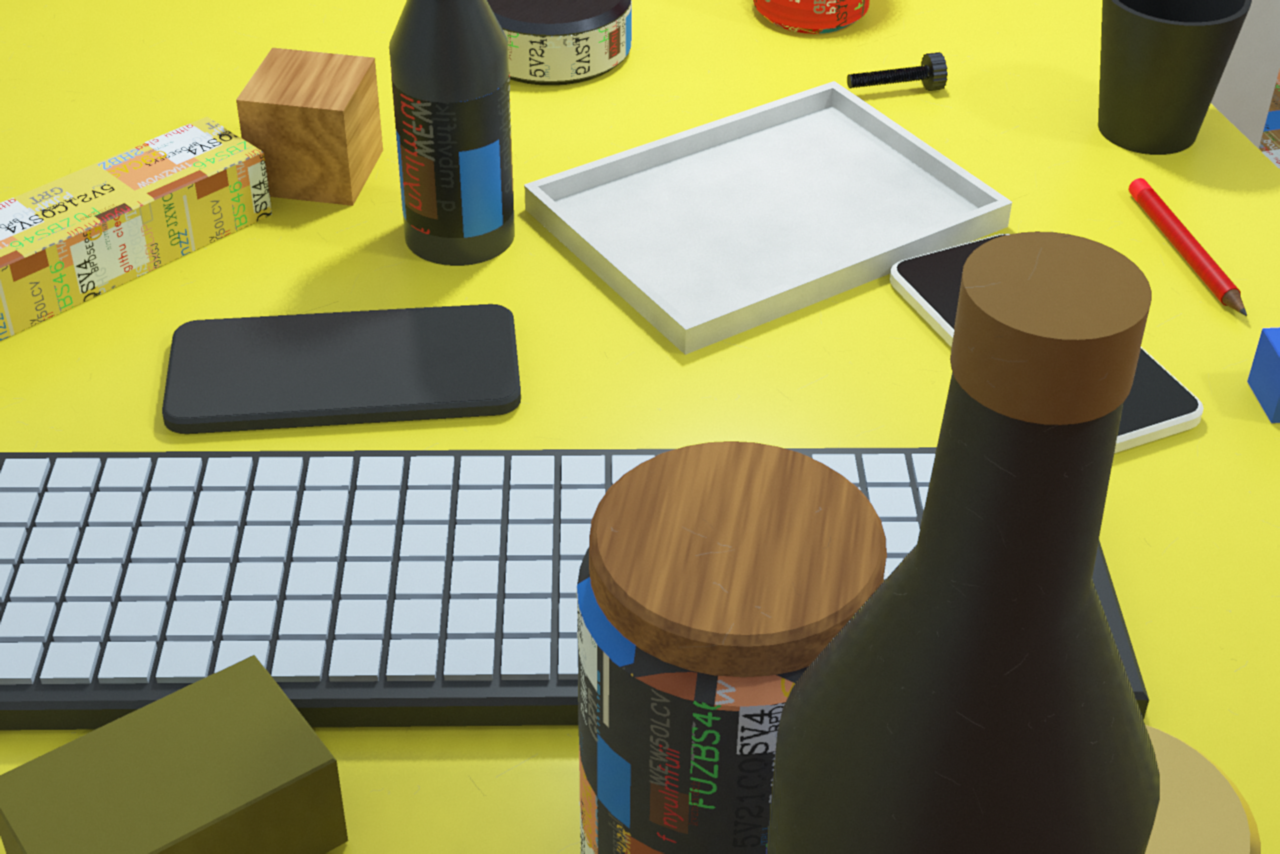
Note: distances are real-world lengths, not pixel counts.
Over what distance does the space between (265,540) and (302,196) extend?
9.89 inches

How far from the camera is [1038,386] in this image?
0.289 m

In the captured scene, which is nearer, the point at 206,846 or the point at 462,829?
the point at 206,846

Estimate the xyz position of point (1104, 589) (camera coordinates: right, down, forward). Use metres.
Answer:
(0.164, 0.057, 0.648)

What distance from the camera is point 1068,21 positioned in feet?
3.307

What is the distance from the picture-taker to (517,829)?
582mm

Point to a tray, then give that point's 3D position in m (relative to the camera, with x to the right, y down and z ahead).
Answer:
[762,213], at (0.057, -0.099, 0.851)

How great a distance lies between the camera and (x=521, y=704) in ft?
1.989

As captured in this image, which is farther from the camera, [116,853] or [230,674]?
[230,674]

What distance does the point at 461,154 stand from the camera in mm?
785

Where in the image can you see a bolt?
(925, 73)

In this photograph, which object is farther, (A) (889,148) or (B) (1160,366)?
(A) (889,148)

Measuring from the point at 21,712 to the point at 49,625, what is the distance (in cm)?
3.5

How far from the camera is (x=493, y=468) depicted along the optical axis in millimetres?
690

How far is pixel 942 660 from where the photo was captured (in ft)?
1.077

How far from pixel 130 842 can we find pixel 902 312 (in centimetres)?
41.2

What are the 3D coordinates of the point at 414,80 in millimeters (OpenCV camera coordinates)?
(-94, -144, 765)

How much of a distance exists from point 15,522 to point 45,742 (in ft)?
0.311

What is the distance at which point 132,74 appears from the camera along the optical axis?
95.1 centimetres
